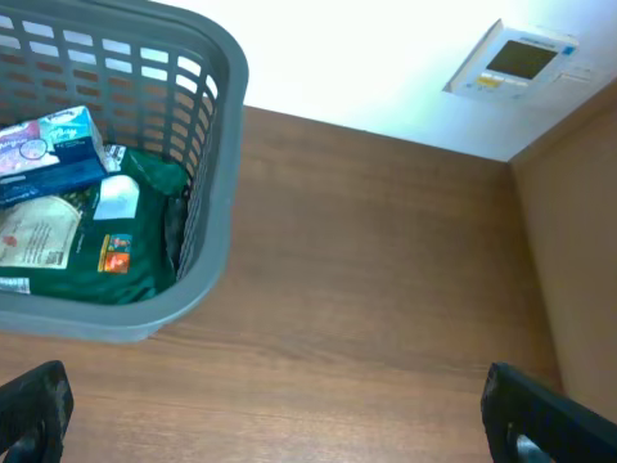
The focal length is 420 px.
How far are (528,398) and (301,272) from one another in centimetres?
53.5

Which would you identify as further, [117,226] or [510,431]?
[117,226]

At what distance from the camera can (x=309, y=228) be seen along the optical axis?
2.134 ft

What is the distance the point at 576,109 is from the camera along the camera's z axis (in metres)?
0.721

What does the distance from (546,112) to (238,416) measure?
68.8cm

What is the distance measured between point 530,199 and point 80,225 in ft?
2.471

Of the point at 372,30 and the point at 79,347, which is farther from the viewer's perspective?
the point at 372,30

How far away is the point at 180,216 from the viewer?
0.512 metres

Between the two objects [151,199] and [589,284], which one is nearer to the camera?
[151,199]

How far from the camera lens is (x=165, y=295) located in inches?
10.40

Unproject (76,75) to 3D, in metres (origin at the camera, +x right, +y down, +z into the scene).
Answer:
(-0.248, -0.167, 0.425)

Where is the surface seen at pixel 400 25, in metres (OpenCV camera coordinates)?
(0.127, -0.287, 0.587)

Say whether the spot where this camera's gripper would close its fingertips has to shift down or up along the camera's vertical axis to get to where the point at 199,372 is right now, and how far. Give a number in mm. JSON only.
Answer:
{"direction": "down", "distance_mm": 141}

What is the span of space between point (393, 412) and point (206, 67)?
1.583 ft

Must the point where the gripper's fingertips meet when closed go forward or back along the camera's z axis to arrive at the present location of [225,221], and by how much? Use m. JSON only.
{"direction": "forward", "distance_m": 0.208}

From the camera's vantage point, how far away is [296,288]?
0.599 m

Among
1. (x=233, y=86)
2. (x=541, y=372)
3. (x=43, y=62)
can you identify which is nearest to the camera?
(x=233, y=86)

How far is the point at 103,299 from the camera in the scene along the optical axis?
15.74 inches

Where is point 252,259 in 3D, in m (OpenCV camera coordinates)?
(-0.082, 0.040, 0.600)

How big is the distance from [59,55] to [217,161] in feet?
0.761

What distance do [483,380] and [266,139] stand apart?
501 millimetres

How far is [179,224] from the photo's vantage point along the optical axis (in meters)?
0.508

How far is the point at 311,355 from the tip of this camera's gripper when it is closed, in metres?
0.487

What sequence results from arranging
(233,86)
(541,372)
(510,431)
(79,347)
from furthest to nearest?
(541,372)
(79,347)
(233,86)
(510,431)

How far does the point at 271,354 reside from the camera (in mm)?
548

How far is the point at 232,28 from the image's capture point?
1.945 ft

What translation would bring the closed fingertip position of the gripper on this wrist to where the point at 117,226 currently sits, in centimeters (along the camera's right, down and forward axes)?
(-19.8, -3.9, 33.8)
